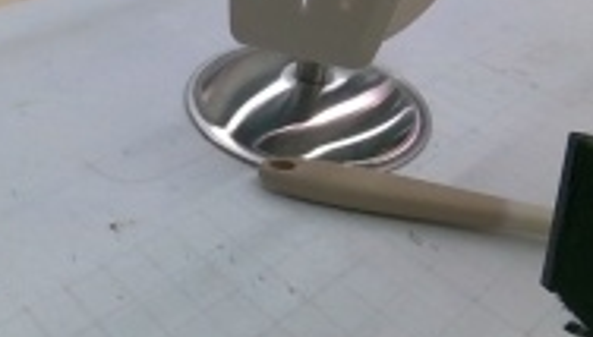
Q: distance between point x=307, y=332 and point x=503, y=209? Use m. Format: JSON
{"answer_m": 0.119}
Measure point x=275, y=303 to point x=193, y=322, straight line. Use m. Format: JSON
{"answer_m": 0.037}
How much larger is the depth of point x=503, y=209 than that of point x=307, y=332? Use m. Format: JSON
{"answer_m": 0.056}
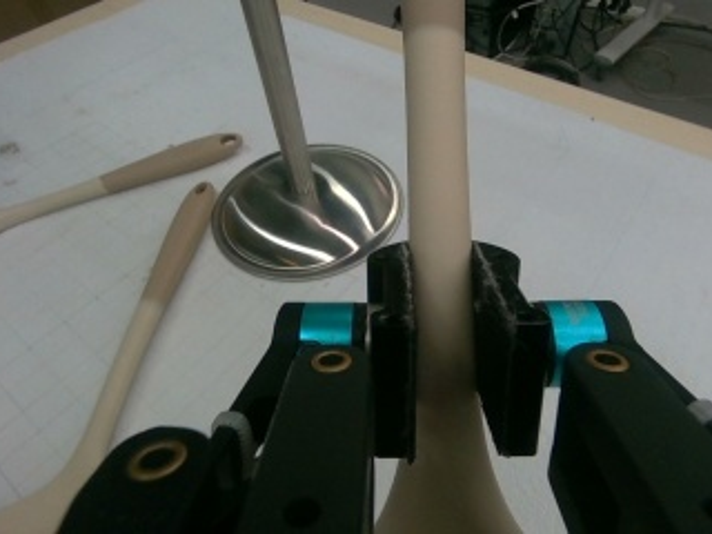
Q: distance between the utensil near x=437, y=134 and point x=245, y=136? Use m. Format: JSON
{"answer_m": 0.373}
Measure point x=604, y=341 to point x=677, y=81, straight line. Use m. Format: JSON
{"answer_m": 1.873}
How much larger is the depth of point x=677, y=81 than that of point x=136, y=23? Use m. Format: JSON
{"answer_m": 0.890}
